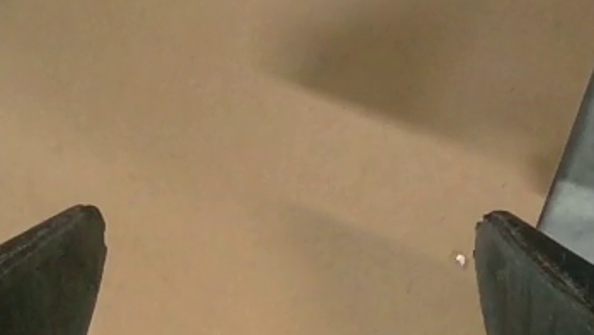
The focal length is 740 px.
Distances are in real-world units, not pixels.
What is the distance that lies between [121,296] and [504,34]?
0.165 m

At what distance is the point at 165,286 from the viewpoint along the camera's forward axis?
24.5 cm

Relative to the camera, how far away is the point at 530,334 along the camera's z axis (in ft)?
0.366

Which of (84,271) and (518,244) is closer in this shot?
(518,244)

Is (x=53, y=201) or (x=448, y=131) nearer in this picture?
(x=448, y=131)

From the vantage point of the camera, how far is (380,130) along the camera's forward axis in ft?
0.591

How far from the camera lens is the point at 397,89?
0.568 feet

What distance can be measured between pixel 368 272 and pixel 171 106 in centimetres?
7.2

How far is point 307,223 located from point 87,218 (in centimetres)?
7.6

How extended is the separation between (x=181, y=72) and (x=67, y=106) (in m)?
0.049

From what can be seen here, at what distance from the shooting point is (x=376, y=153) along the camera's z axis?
0.183 meters

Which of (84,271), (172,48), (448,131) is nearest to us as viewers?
(84,271)

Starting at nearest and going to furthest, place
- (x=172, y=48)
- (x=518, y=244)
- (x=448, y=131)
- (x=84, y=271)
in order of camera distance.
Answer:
(x=518, y=244)
(x=84, y=271)
(x=448, y=131)
(x=172, y=48)

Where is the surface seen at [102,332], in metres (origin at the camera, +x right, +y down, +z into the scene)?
(-0.071, 0.060, 0.274)

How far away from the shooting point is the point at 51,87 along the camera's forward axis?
0.230m

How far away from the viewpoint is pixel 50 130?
0.239 m

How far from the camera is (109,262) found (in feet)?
0.833

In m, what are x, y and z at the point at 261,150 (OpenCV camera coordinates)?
(-0.010, -0.005, 0.201)

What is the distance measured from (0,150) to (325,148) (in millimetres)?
128

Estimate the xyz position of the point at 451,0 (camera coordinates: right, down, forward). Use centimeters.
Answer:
(3.3, -3.6, 15.7)

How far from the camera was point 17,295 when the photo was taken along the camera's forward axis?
110 mm

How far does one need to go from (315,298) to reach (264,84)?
0.215 feet

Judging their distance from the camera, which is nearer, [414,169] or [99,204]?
[414,169]
